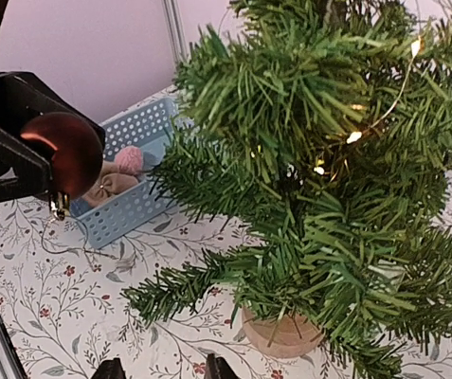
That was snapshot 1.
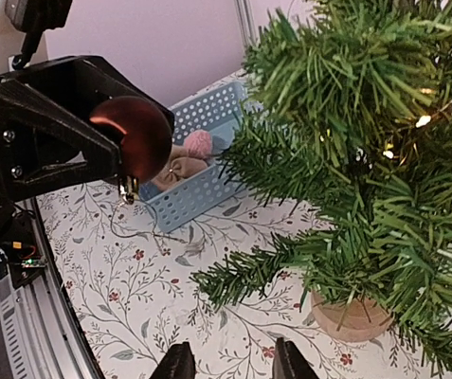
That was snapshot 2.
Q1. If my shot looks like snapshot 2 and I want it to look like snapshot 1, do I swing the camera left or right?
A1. right

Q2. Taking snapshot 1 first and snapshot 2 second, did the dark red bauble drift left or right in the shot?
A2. right

